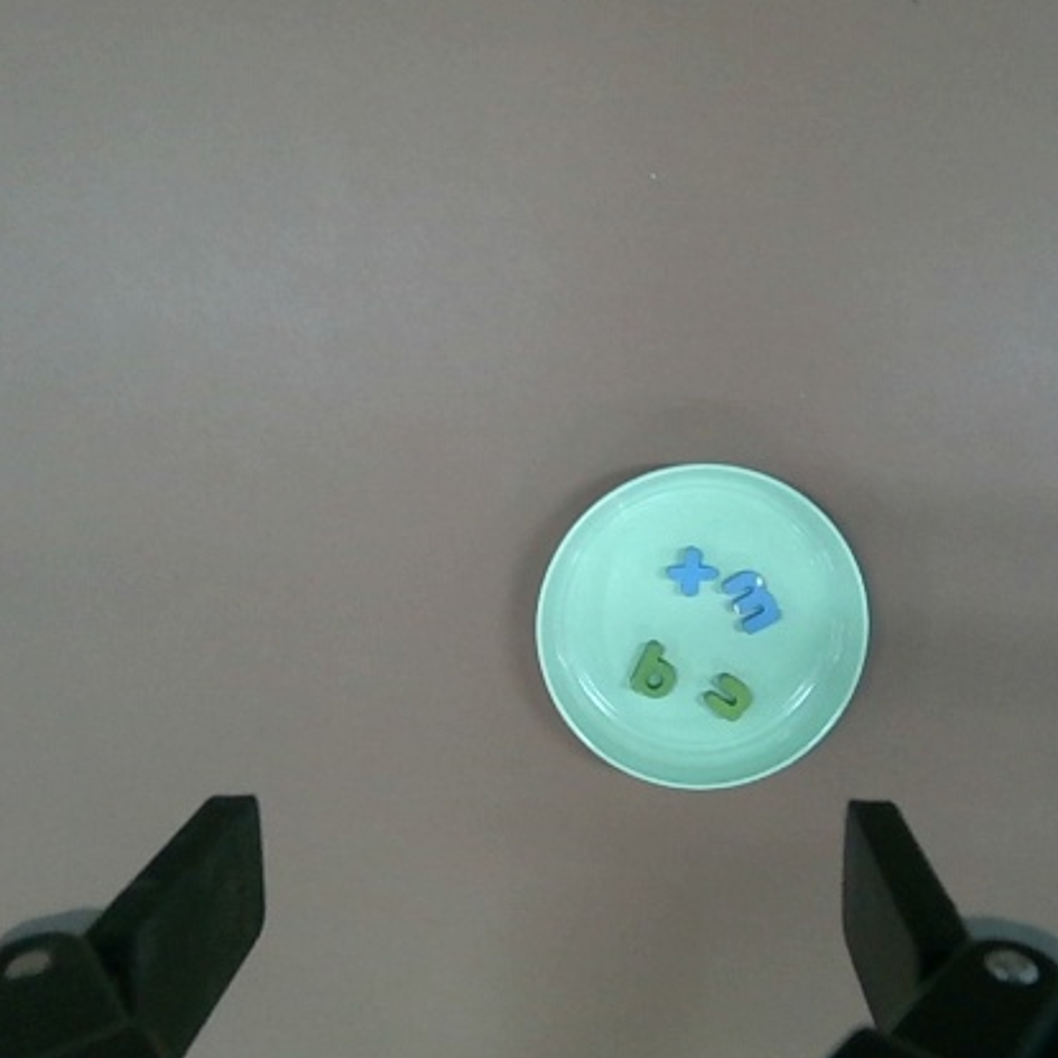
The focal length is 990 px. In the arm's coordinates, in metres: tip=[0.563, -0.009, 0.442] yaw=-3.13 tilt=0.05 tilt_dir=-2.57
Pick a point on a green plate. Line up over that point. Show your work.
Green plate: at (608, 597)
Where the gripper would land: (571, 542)
Offset right in the picture ~ 0.022 m
Offset up in the picture ~ -0.037 m
Picture right, in the arm's axes = (cos(yaw), sin(yaw)) = (cos(-3.13), sin(-3.13)) = (-1.000, -0.012)
Picture up, in the arm's axes = (-sin(yaw), cos(yaw)) = (0.012, -1.000)
Move = offset right * picture right + offset up * picture up = 0.022 * (-1.000, -0.012) + (-0.037) * (0.012, -1.000) = (-0.022, 0.037) m
Target = tip + move = (0.563, -0.009) + (-0.022, 0.037) = (0.541, 0.028) m
Distance to move = sqrt((-0.022)**2 + 0.037**2) = 0.043 m
Lined up before moving (within 0.02 m)? 0.043 >= 0.02, so no
